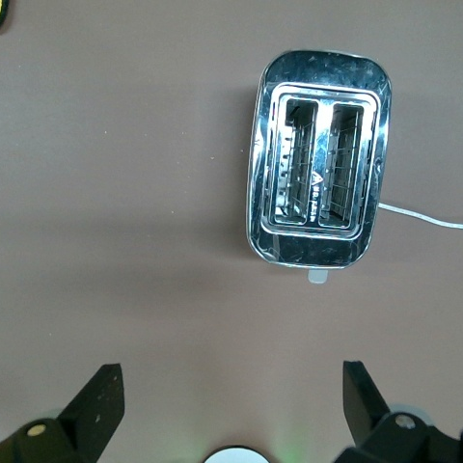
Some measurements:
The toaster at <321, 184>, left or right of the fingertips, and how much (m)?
right 0.087

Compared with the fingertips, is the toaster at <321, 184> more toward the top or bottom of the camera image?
top

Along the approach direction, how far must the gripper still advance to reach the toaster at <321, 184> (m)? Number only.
0.278

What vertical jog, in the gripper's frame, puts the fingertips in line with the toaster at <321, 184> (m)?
up 0.084

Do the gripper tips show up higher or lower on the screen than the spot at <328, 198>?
lower

